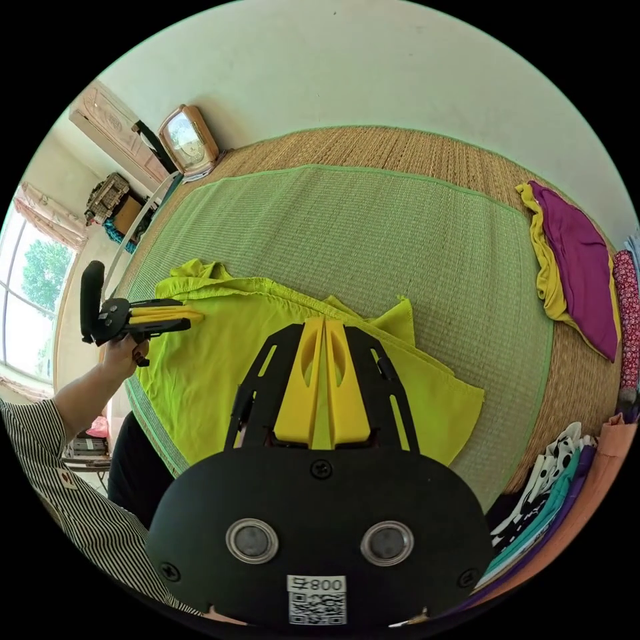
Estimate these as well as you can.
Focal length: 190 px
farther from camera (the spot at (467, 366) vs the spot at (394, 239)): the spot at (394, 239)
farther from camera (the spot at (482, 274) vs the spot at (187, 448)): the spot at (187, 448)
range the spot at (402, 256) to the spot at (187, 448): 47.6 cm
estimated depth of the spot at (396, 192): 26.1 cm
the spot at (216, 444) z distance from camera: 23.3 cm
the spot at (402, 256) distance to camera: 23.3 cm
